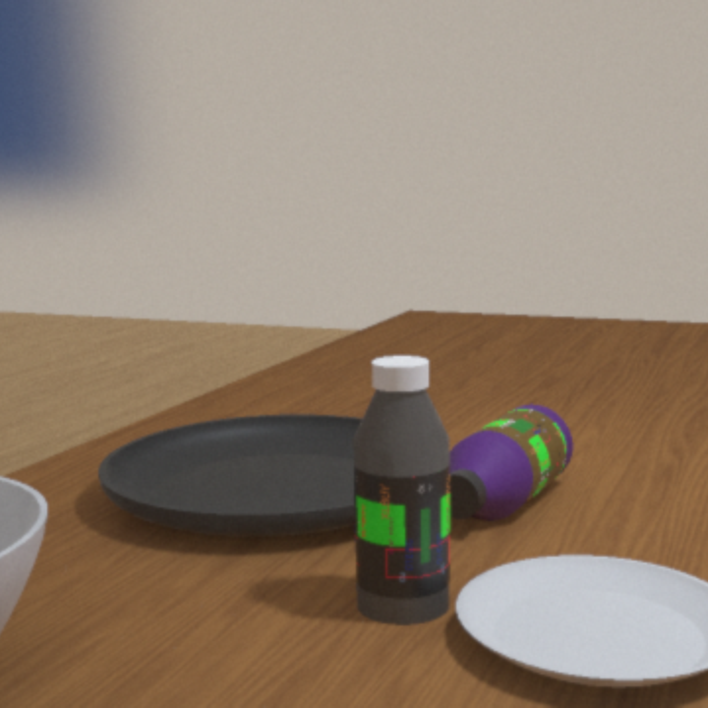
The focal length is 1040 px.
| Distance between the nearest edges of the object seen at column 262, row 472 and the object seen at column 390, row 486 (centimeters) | 6.3 |
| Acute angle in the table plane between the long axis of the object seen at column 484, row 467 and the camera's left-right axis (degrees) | 60 |
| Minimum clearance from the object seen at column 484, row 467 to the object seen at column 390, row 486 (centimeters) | 7.5 |
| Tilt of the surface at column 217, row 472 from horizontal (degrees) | 0 |
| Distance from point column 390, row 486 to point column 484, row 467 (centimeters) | 15.3 |
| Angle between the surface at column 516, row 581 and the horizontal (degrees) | 36 |
